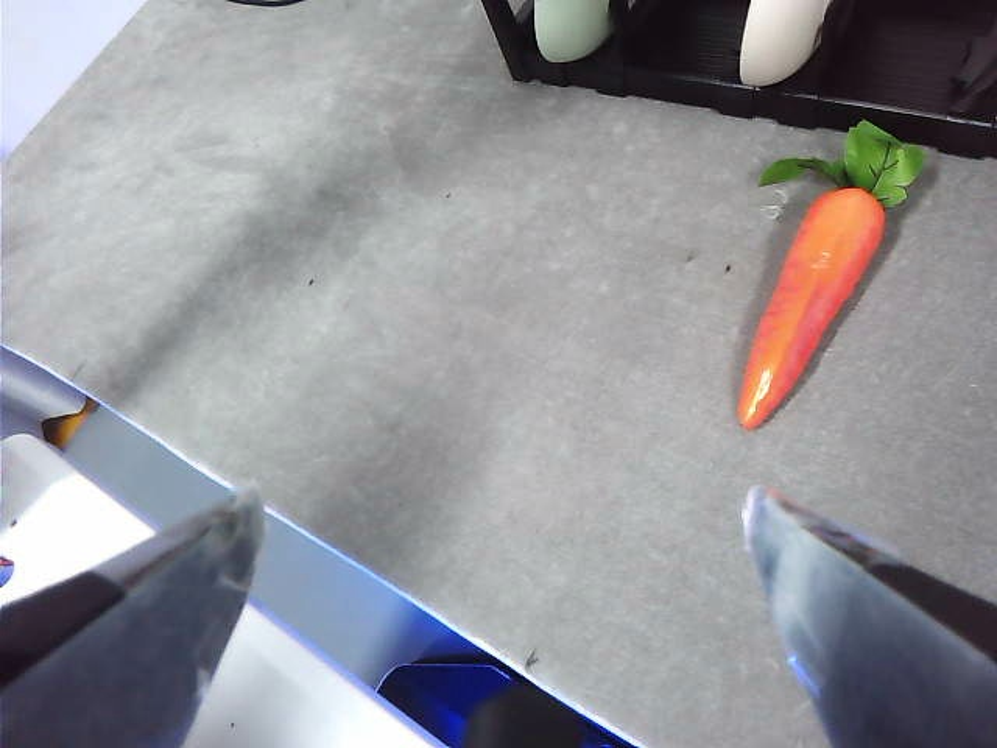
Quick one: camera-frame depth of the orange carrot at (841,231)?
Approximately 36.7 cm

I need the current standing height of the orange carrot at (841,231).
Approximately 3.8 cm

